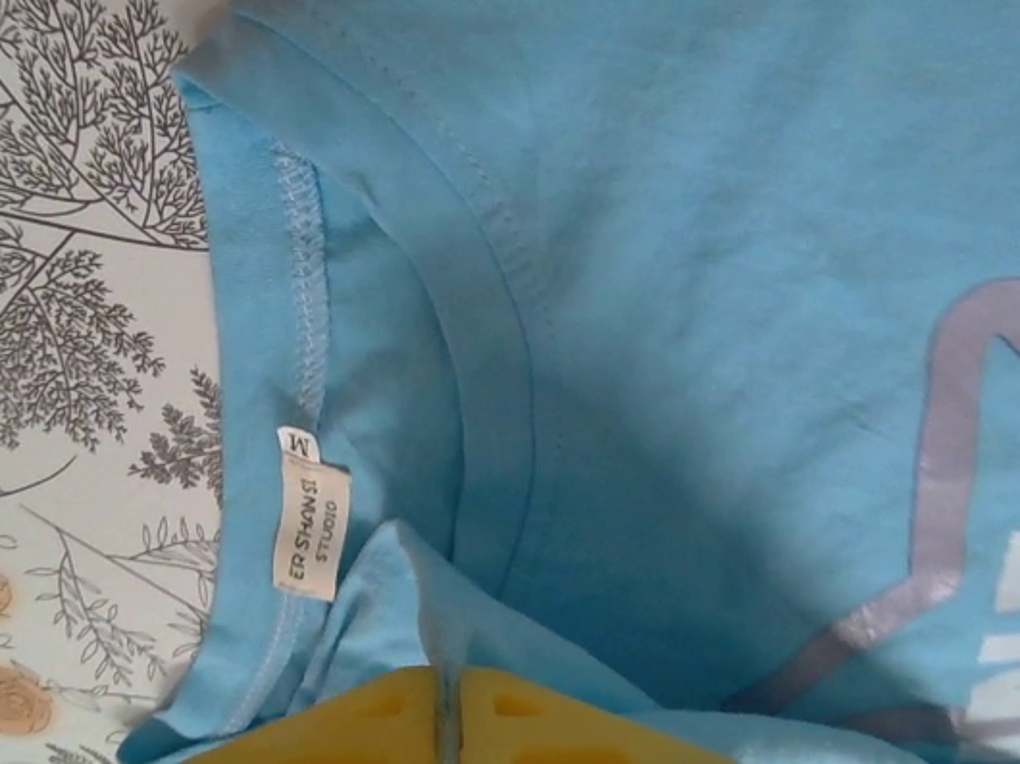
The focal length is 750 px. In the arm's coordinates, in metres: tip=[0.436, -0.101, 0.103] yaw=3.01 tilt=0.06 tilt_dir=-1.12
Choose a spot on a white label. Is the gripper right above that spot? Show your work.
White label: pixel (314, 487)
Spot straight below the gripper: (455, 441)
Offset right in the picture: about -0.033 m
Offset up in the picture: about -0.012 m
Picture right, in the arm's axes = (cos(yaw), sin(yaw)) = (cos(3.01), sin(3.01)) = (-0.991, 0.131)
Picture up, in the arm's axes = (-sin(yaw), cos(yaw)) = (-0.131, -0.991)
Move = offset right * picture right + offset up * picture up = -0.033 * (-0.991, 0.131) + (-0.012) * (-0.131, -0.991) = (0.034, 0.008) m
Goal = tip + move = (0.436, -0.101) + (0.034, 0.008) = (0.470, -0.093) m
Distance to move = sqrt(0.034^2 + 0.008^2) = 0.035 m
Lined up (within 0.02 m)? 0.035 >= 0.02, so no
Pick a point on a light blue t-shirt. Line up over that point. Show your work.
Light blue t-shirt: pixel (639, 270)
Spot straight below the gripper: (455, 441)
Offset right in the picture: about 0.037 m
Offset up in the picture: about 0.037 m
Picture right, in the arm's axes = (cos(yaw), sin(yaw)) = (cos(3.01), sin(3.01)) = (-0.991, 0.131)
Picture up, in the arm's axes = (-sin(yaw), cos(yaw)) = (-0.131, -0.991)
Move = offset right * picture right + offset up * picture up = 0.037 * (-0.991, 0.131) + 0.037 * (-0.131, -0.991) = (-0.042, -0.032) m
Goal = tip + move = (0.436, -0.101) + (-0.042, -0.032) = (0.394, -0.133) m
Distance to move = sqrt((-0.042)^2 + (-0.032)^2) = 0.053 m
Lined up before the move (within 0.02 m)? 0.053 >= 0.02, so no
